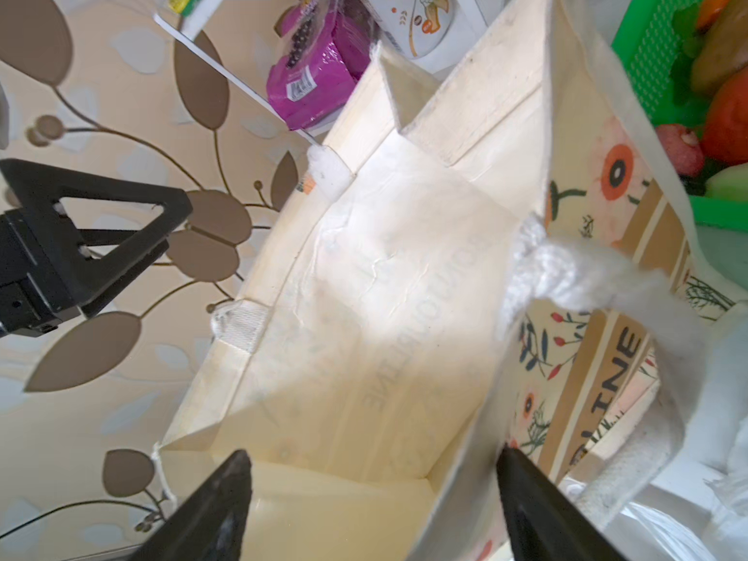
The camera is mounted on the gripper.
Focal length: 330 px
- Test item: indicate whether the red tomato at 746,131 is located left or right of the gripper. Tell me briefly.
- Right.
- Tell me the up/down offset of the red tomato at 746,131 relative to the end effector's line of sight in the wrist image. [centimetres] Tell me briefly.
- Roughly 7.3 centimeters up.
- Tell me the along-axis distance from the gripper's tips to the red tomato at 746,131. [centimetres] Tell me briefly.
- About 19.9 centimeters, forward only.
